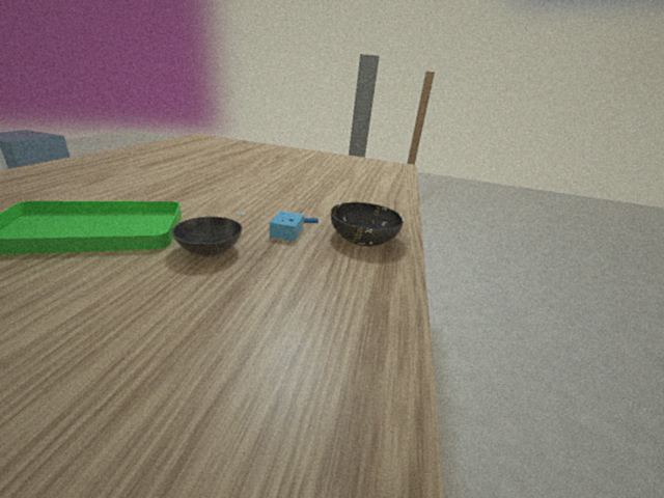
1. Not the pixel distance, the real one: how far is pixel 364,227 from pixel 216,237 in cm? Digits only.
29.7
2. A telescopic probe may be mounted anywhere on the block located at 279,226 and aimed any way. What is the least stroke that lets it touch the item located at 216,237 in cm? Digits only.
5.6
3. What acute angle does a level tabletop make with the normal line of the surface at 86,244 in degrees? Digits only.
0
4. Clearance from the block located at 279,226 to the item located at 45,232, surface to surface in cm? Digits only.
16.8
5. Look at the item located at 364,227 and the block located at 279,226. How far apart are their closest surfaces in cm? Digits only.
5.4
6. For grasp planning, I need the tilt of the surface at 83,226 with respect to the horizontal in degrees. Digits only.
0
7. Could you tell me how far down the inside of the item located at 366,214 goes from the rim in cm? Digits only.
4.1
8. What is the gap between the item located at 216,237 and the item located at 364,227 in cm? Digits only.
16.7
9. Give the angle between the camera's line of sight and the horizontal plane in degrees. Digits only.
28
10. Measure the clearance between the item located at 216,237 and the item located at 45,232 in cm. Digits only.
1.6
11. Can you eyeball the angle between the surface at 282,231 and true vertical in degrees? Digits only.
0
